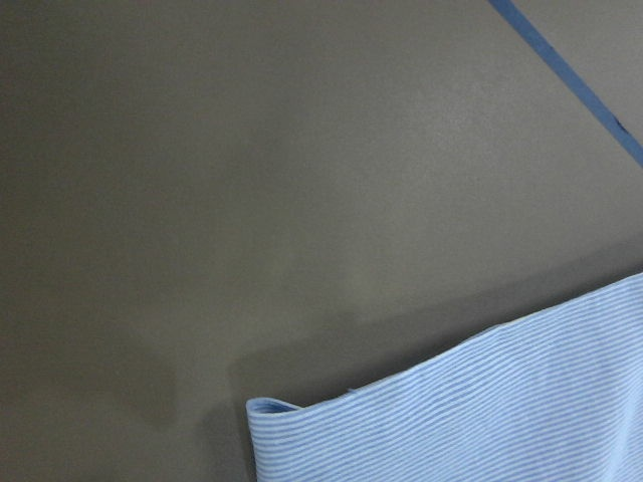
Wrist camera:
### How far does point (541,82) lie from the point of view of this shot (m)? A rough figure will do. Just the number.
0.23

### What depth would a depth sensor at the camera report for point (157,176) (m)? A rough figure will do. Just the number.
0.17

### farther from camera: point (495,341) or point (230,92)?
point (495,341)

### How far back from the lens is point (449,56) (m)? A rough figure will do. Just the number.
0.21

### How far does the camera sit from point (187,75) (m)? A rough figure will do. Just the number.
0.17

